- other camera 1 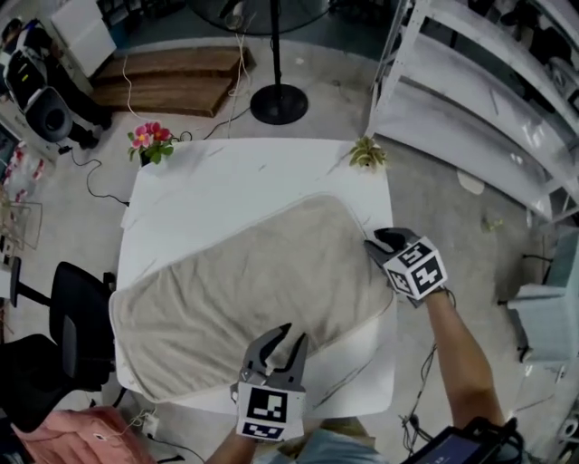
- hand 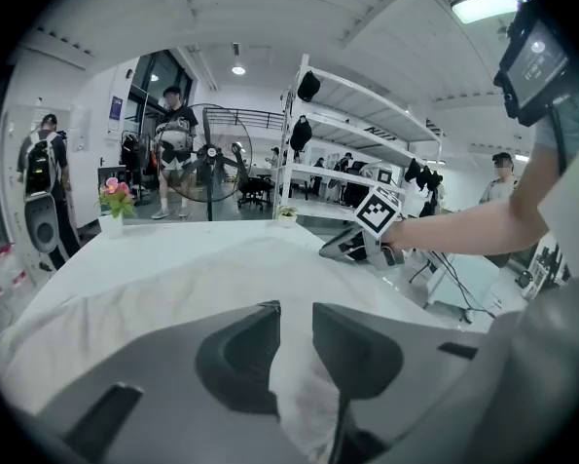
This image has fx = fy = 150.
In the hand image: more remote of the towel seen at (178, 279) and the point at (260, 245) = The point at (260, 245).
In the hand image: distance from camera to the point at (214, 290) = 20.9 centimeters.
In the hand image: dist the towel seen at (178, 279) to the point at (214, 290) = 7.4 centimeters.
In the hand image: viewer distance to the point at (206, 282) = 22.0 centimeters.
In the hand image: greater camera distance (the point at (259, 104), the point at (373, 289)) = The point at (259, 104).
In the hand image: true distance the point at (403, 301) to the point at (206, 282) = 35.4 centimeters.
